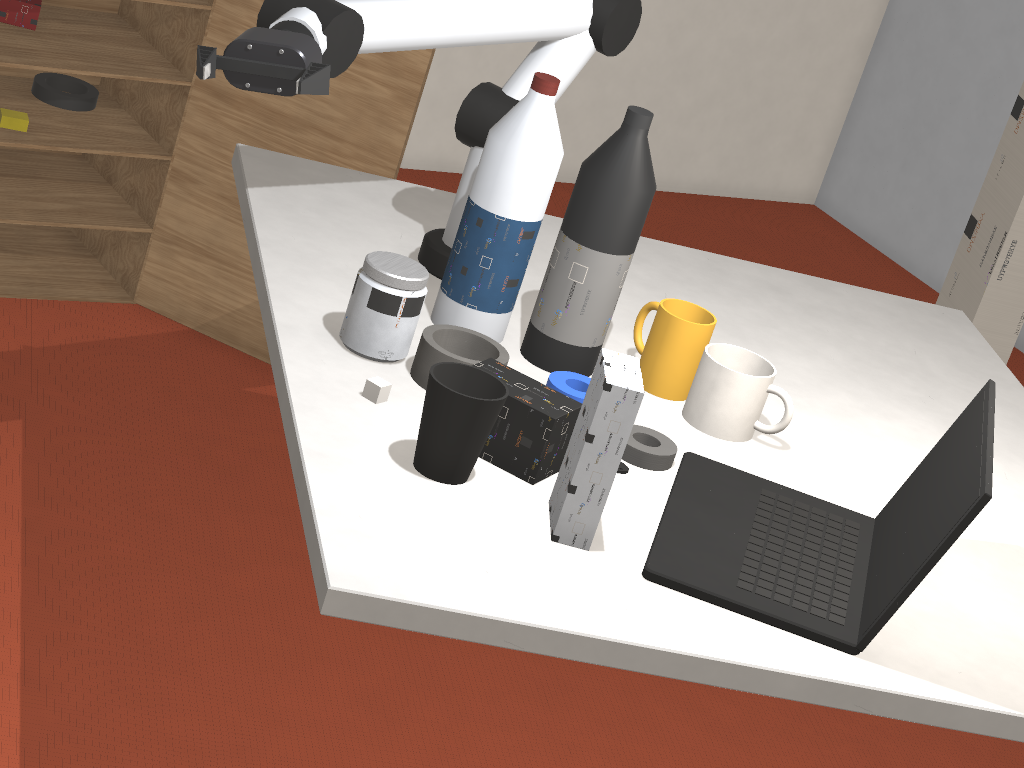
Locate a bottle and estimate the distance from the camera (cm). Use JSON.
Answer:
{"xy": [503, 215], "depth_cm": 287.4}

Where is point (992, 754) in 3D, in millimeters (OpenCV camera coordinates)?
(716, 552, 3845)

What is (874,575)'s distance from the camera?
8.562 feet

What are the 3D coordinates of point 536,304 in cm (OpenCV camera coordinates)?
(2.8, -9.0, 292.9)

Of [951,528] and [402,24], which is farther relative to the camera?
[402,24]

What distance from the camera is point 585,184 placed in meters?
2.855

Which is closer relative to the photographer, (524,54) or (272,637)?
(272,637)

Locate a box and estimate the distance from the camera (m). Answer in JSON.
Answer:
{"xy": [595, 449], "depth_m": 2.483}

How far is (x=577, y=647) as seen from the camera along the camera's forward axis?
7.766 ft

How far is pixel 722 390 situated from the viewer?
113.23 inches

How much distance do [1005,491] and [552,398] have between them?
66.1 centimetres

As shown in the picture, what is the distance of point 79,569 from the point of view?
11.558 ft

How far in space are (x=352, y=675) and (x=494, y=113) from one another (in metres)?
0.868

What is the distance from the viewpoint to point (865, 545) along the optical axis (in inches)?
106.86

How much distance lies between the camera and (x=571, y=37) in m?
3.065

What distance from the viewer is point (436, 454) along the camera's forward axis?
2553mm

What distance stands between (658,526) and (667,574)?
0.109m

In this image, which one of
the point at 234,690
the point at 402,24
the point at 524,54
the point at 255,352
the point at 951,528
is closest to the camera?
the point at 951,528

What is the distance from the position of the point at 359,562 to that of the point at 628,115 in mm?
720
